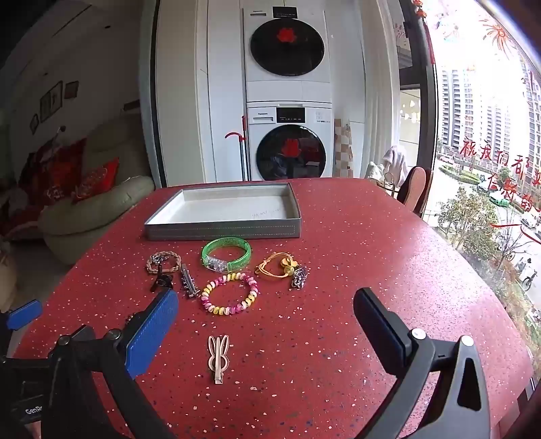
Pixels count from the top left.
If you measured straight from the point at (408,207) to the point at (166,194) with a ruler, what would you get? No need to be exact.
1028 millimetres
If you measured straight from the point at (302,131) to the point at (139,267) with a ruler, what would you get? No need to be exact.
1335 millimetres
If you measured straight from the point at (170,370) to the point at (416,166) with a ruler, what would you get? No need to be exact.
1051 millimetres
Of the two, the point at (317,244) and the point at (416,166), which one is farther back?
the point at (416,166)
What distance is the point at (166,194) from the camera at? No need to be exact.
619 millimetres
Please report the distance between the lens and the point at (302,131). No need to be exact.
1301 millimetres
Say which is more distant from the camera: the point at (408,207) or the point at (170,370).
the point at (408,207)
I'd like the distance from the camera to the point at (139,267). No need to be exact.
295 millimetres
